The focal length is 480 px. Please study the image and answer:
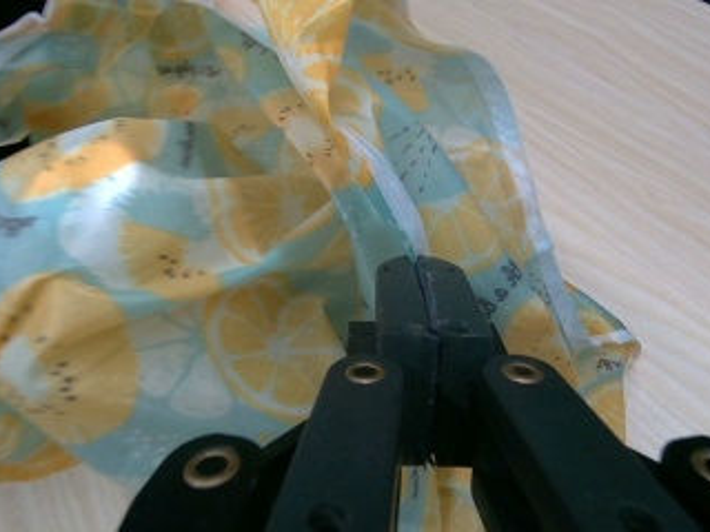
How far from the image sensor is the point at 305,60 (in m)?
0.134

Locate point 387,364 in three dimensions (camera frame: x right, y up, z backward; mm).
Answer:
(5, -15, -74)

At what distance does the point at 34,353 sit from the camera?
115mm

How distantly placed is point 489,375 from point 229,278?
84 mm

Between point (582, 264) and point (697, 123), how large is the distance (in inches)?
5.34

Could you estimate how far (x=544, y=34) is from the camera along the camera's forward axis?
0.363 m

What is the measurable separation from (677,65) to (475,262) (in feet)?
0.927

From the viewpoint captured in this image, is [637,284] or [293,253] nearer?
[293,253]

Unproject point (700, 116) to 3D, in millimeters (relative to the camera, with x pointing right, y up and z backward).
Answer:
(225, 98, -303)

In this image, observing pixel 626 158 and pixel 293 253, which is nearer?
pixel 293 253

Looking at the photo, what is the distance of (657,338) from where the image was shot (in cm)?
23.9

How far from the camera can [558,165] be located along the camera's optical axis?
30.1cm

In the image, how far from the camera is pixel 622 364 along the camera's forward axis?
0.230m

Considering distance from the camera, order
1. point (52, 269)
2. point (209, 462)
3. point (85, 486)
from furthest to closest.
point (85, 486) → point (52, 269) → point (209, 462)

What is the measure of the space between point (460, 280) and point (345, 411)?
0.160 feet

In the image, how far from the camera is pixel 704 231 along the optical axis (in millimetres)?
263

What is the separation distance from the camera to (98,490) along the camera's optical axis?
24.9 centimetres

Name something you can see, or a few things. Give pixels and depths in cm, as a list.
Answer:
- cloth [158, 253]: 11.7 cm
